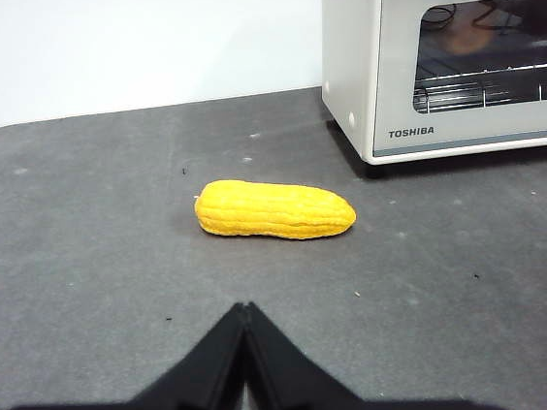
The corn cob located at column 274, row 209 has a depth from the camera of 36.0 centimeters.
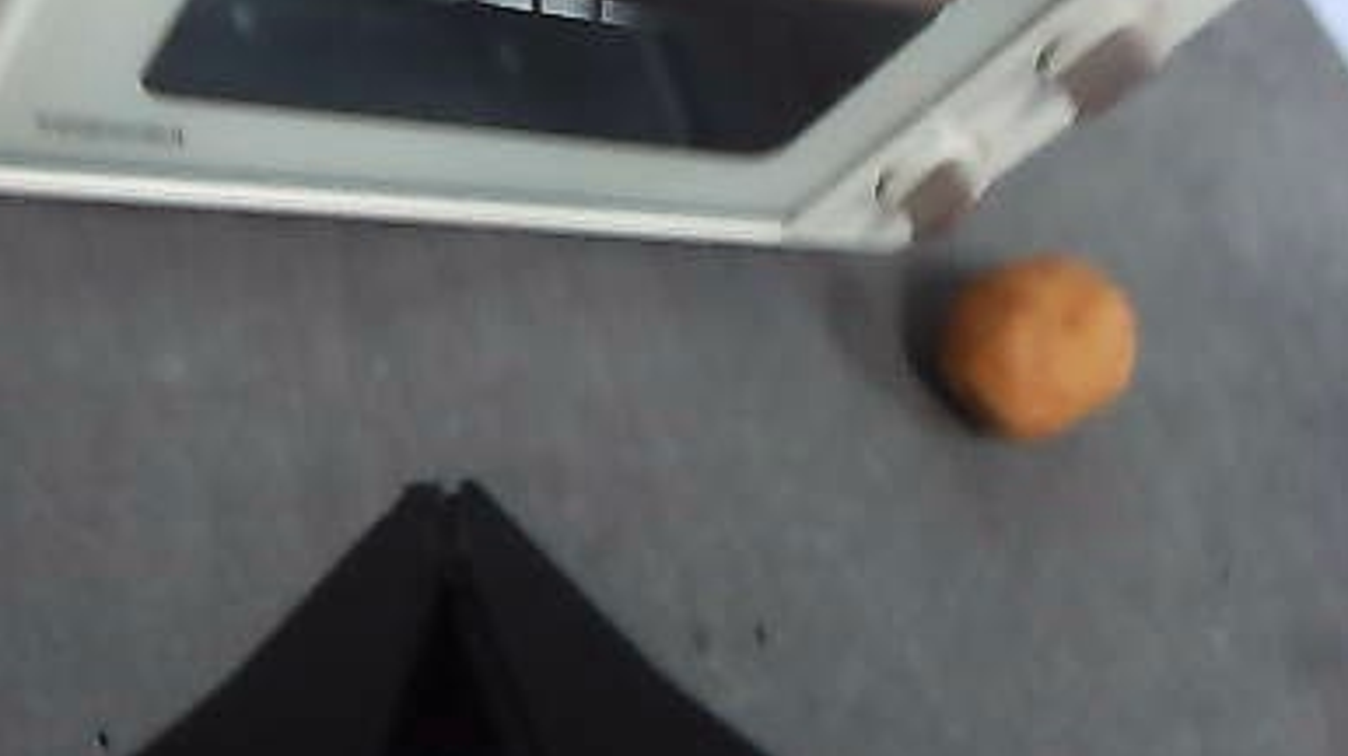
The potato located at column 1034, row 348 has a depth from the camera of 57.1 centimeters.
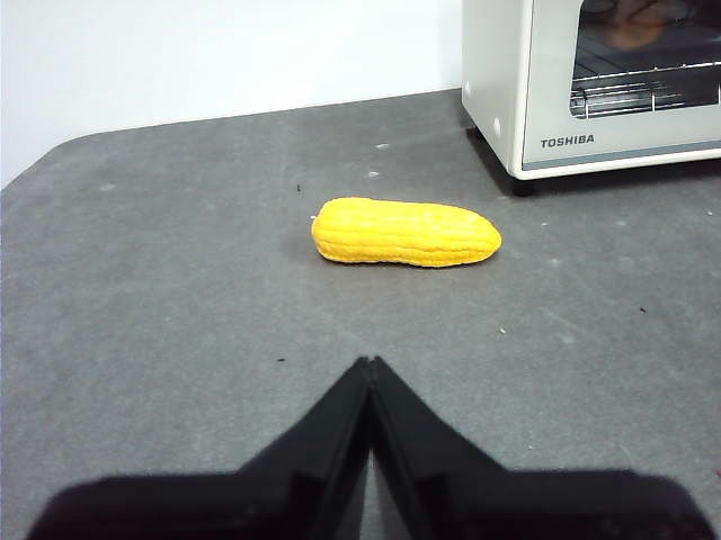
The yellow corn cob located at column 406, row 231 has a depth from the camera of 35.5 centimeters.
